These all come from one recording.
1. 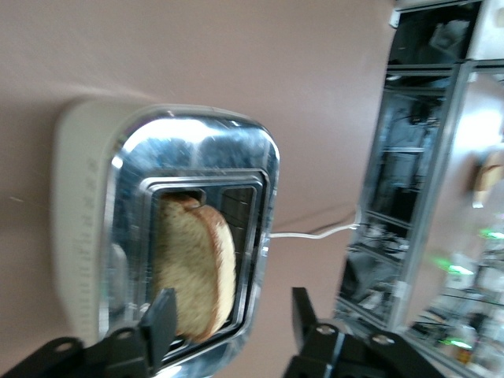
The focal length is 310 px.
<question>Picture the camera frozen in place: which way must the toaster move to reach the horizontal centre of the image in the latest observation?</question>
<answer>Right</answer>
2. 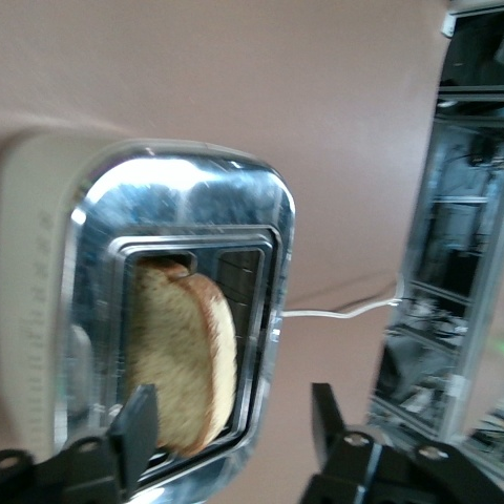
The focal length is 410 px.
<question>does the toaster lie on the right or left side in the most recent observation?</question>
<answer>Left</answer>
